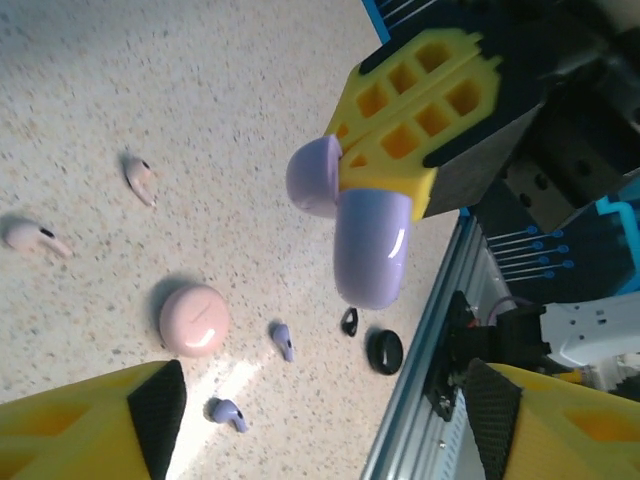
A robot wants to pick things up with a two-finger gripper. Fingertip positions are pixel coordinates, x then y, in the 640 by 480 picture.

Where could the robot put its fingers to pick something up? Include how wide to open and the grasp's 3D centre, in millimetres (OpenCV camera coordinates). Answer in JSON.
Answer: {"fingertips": [[212, 447], [238, 383]], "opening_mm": 45, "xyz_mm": [-67, 125, 276]}

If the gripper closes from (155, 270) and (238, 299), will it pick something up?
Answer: No

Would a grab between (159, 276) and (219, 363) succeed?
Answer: Yes

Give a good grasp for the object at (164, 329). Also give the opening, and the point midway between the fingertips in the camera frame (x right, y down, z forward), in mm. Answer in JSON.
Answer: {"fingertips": [[186, 271], [194, 374]], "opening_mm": 71, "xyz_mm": [-90, 57, 268]}

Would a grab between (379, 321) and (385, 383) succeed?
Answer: Yes

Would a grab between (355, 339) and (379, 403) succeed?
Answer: No

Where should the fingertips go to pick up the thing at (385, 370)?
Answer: [[380, 320], [384, 384]]

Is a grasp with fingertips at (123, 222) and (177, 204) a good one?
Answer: No

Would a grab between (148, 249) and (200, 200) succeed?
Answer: No

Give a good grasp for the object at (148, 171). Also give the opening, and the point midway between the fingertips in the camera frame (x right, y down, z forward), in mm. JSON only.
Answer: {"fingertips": [[112, 186], [157, 169]], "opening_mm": 36, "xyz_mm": [-124, -42, 262]}

